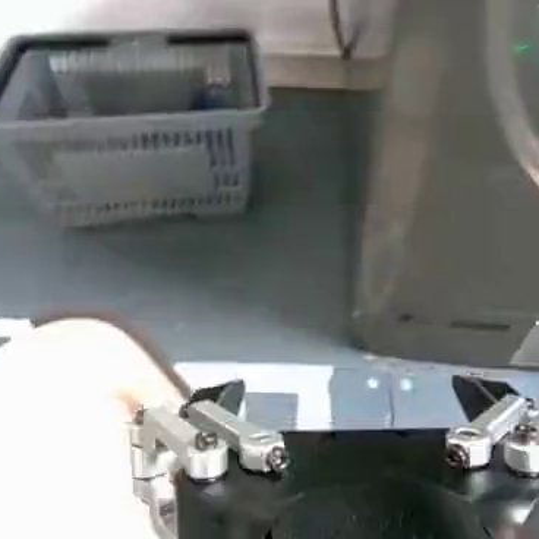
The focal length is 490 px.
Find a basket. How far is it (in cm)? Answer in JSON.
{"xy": [173, 120], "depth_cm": 68.1}
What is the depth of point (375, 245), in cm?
55.9
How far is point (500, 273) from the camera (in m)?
0.55
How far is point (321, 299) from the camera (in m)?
0.78
